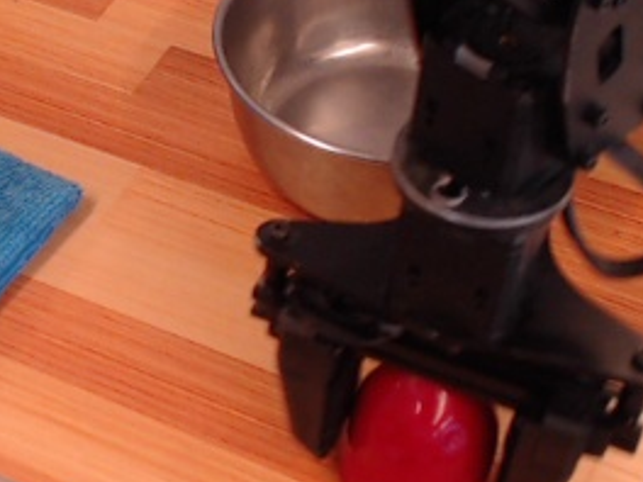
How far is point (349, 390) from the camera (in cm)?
41.3
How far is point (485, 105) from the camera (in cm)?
30.5
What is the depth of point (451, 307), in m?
0.346
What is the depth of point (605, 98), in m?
0.300
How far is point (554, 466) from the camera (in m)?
0.358
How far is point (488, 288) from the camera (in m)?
0.337
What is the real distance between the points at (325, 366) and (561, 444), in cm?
6.0
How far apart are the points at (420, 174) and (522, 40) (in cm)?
3.8
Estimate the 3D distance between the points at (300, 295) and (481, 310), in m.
0.052
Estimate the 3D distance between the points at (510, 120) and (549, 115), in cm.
1.0
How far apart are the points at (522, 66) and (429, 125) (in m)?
0.030
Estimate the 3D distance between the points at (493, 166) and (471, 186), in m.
0.010
